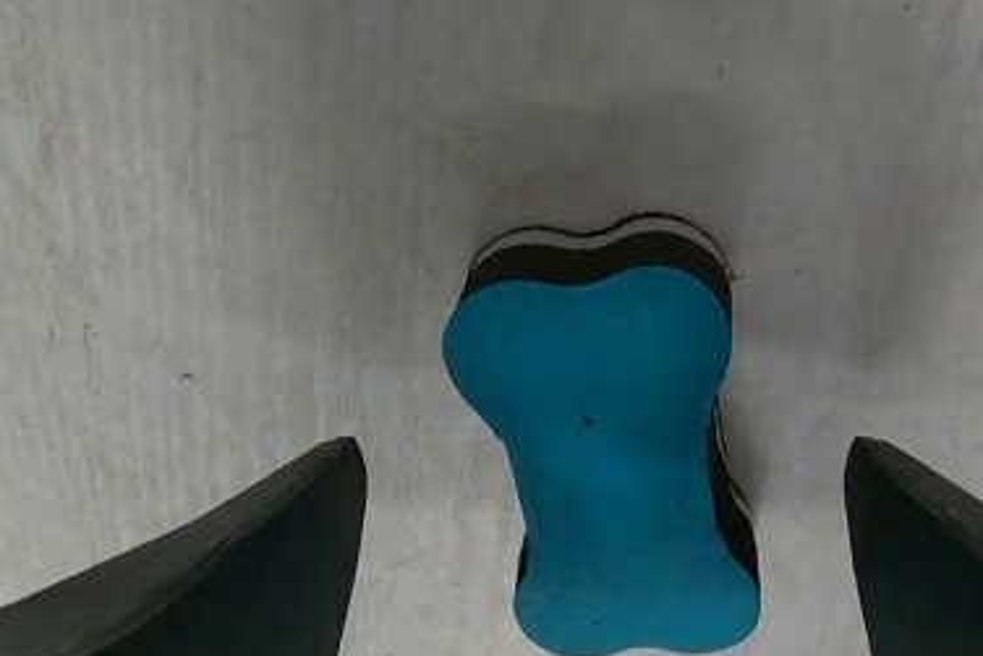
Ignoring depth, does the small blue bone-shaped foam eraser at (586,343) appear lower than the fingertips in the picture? No.
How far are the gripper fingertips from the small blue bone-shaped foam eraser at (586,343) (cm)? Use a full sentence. Distance from the claw tips to the small blue bone-shaped foam eraser at (586,343) is estimated at 2 cm.
